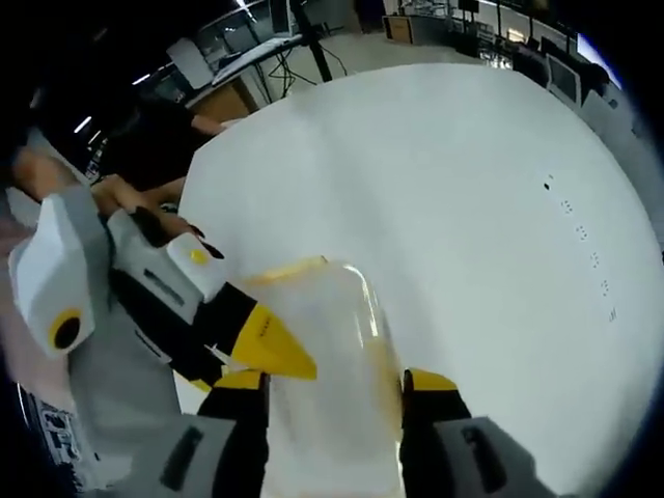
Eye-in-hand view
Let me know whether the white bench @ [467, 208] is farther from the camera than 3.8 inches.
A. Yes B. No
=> A
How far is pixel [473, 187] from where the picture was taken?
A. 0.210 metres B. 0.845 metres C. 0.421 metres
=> A
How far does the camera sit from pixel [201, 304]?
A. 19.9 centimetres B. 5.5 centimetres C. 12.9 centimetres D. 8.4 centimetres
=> D
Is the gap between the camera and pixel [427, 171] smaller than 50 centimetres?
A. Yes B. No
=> A
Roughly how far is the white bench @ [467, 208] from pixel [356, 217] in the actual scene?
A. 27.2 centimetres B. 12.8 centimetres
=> B
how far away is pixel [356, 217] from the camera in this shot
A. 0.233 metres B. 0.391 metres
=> A
